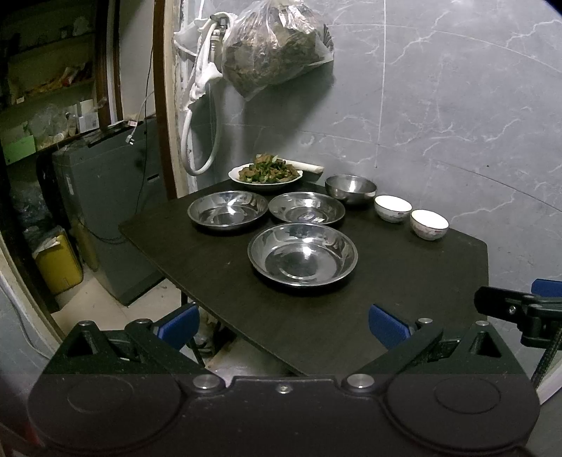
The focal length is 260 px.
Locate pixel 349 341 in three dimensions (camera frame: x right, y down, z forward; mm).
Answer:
(69, 101, 251)

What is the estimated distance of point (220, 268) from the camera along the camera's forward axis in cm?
35.5

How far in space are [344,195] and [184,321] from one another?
502 mm

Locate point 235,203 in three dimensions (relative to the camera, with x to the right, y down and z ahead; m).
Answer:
(-0.102, -0.084, 0.555)

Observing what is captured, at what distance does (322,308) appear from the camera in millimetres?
295

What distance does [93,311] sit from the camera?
1178 mm

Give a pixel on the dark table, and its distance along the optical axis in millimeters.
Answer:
(316, 327), 269 millimeters

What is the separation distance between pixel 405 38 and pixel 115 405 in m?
0.69

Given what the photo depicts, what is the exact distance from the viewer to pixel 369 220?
517 mm

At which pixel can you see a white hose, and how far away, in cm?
(185, 134), 69.0 cm

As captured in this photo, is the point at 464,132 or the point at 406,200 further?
the point at 406,200

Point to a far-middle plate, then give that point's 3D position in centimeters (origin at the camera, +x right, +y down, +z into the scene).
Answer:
(306, 208), at (5.1, -7.3, 55.7)

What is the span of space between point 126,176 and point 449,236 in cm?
122.8

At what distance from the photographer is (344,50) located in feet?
1.66

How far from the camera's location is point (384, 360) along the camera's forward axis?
6.8cm

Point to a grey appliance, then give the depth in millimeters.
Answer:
(105, 197), 962 millimeters

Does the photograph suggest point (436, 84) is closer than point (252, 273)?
No

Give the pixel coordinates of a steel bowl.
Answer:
[350,189]

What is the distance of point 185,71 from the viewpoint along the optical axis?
709 mm

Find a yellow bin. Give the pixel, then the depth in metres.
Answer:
(60, 264), 1.191 metres

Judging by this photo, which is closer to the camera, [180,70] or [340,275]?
[340,275]

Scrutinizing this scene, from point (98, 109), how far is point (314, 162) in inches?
69.00

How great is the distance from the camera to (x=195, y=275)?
1.118ft
